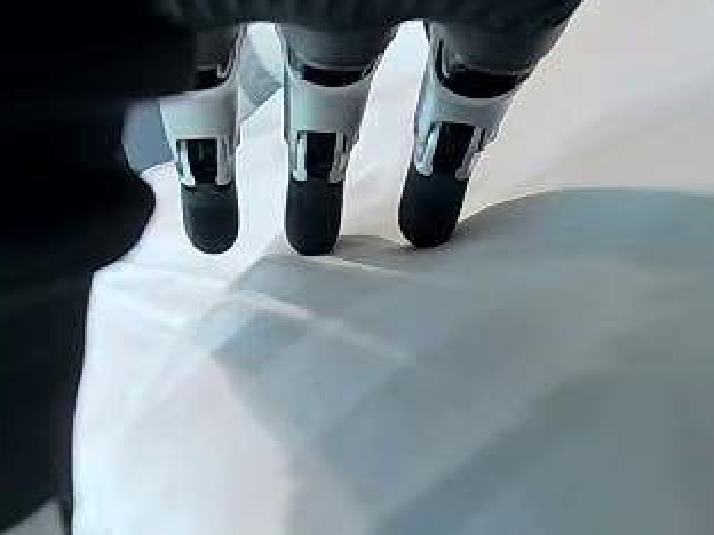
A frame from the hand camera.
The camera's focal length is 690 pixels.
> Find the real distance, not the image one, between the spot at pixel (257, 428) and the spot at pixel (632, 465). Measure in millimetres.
About 80 mm.
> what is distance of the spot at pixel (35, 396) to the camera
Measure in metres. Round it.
About 0.06 m.
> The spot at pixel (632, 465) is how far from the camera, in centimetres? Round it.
About 10 cm.
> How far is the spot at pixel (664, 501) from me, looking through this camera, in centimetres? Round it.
About 10 cm.
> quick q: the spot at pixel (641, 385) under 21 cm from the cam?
Yes.
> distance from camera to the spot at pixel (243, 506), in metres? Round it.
About 0.14 m.
